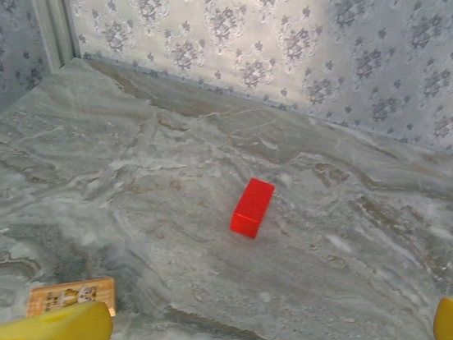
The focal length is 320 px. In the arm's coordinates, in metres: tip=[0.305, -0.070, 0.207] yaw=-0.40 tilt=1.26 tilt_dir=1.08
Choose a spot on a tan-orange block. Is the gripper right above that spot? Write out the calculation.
Tan-orange block: at (72, 296)
Going straight down, the gripper lands: below the image
Error right in the image ~ -0.118 m
Error up in the image ~ 0.083 m
Image right, in the arm's axes = (cos(yaw), sin(yaw)) = (cos(-0.40), sin(-0.40)) = (0.921, -0.389)
Image up, in the arm's axes = (-sin(yaw), cos(yaw)) = (0.389, 0.921)
Move = error right * image right + error up * image up = -0.118 * (0.921, -0.389) + 0.083 * (0.389, 0.921) = (-0.076, 0.122) m
Goal = tip + move = (0.305, -0.070) + (-0.076, 0.122) = (0.229, 0.052) m
Distance to move = sqrt((-0.076)**2 + 0.122**2) = 0.144 m
Lined up (within 0.02 m)? 0.144 >= 0.02, so no
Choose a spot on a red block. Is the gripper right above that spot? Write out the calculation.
Red block: at (252, 208)
Going straight down, the gripper lands: below the image
Error right in the image ~ 0.020 m
Error up in the image ~ 0.193 m
Image right, in the arm's axes = (cos(yaw), sin(yaw)) = (cos(-0.40), sin(-0.40)) = (0.921, -0.389)
Image up, in the arm's axes = (-sin(yaw), cos(yaw)) = (0.389, 0.921)
Move = error right * image right + error up * image up = 0.020 * (0.921, -0.389) + 0.193 * (0.389, 0.921) = (0.093, 0.170) m
Goal = tip + move = (0.305, -0.070) + (0.093, 0.170) = (0.398, 0.100) m
Distance to move = sqrt(0.093**2 + 0.170**2) = 0.194 m
Lined up (within 0.02 m)? 0.194 >= 0.02, so no
